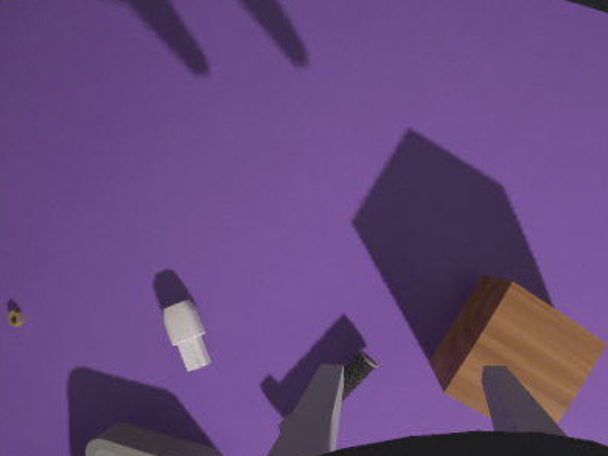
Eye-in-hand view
which is deeper the point at [587, 182] or the nut at [14, 316]
Answer in a sentence.
Answer:
Checking the point at [587, 182] against the nut at [14, 316], the farther from the camera turns out to be the nut at [14, 316].
What's the camera depth reading for the cube at [515, 343] (centimeters)? Answer in a sentence.
Answer:
In this image, the depth of the cube at [515, 343] is roughly 15.8 centimetres.
How much distance separates the camera from the plug at [187, 333] (centimeters)? Answer in a sentence.
Answer:
Measured from the camera, the plug at [187, 333] is 21.8 centimetres away.
I want the one farther from the camera, the point at [33, 213] or the point at [587, 290]. Answer in a sentence.
Answer:
Comparing the point at [587, 290] and the point at [33, 213], the more distant object is the point at [33, 213].
Out of the point at [562, 389] and the point at [576, 42], which is closer in? Answer in a sentence.
Answer:
Of the point at [562, 389] and the point at [576, 42], the lower depth value goes to the point at [562, 389].
Camera-to-point at [235, 371] range (centimeters)? Answer in a sentence.
Answer:
The camera is separated from the point at [235, 371] by 22.8 centimetres.
Camera-to-point at [381, 274] range (centimeters)? Answer in a sentence.
Answer:
Along the camera's viewing axis, the point at [381, 274] is 21.9 centimetres out.
